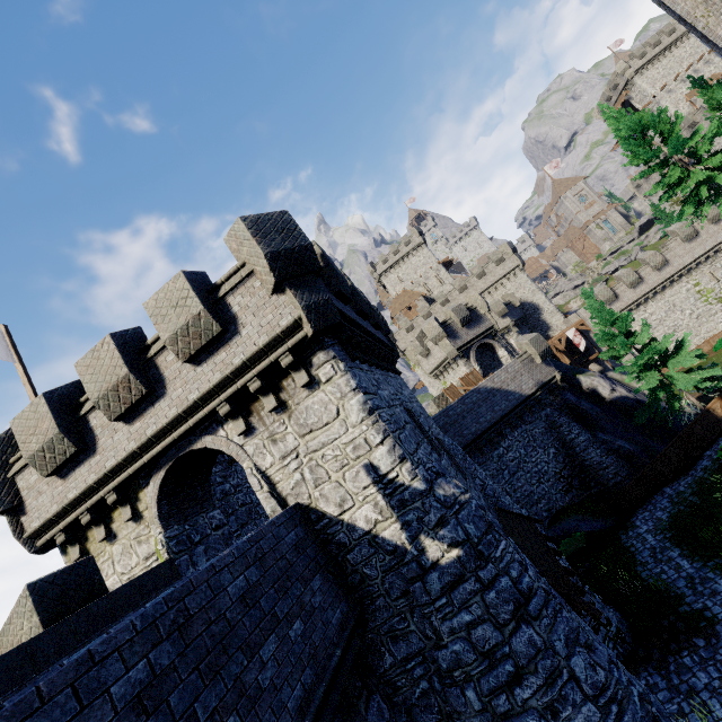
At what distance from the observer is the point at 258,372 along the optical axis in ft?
28.1

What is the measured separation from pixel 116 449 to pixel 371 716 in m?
8.24

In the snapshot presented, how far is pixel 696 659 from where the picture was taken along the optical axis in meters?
11.3

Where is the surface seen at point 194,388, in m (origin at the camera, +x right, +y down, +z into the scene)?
(-4.08, 0.68, 8.86)

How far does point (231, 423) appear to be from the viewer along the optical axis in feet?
29.3

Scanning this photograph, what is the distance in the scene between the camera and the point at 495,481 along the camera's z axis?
22828 millimetres

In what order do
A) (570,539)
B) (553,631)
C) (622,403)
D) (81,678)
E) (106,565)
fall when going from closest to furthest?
(81,678) → (553,631) → (106,565) → (570,539) → (622,403)

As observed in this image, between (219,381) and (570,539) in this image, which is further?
(570,539)

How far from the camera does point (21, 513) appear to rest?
9.90 m

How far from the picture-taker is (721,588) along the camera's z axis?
12.9 m

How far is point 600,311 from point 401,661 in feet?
76.5

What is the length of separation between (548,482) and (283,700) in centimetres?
2295

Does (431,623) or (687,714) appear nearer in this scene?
(431,623)

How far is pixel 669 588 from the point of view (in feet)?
46.8

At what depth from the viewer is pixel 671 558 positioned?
1553cm

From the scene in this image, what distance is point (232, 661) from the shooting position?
4723 millimetres

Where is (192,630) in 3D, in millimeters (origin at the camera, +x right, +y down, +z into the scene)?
(-2122, 3386, 4543)

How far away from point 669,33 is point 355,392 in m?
86.3

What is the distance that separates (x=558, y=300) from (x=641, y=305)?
3876 cm

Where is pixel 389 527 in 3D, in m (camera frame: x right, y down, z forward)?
(0.63, 3.63, 7.88)

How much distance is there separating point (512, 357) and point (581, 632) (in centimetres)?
2625

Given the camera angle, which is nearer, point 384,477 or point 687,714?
point 384,477

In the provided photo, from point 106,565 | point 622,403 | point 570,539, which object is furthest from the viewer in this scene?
point 622,403
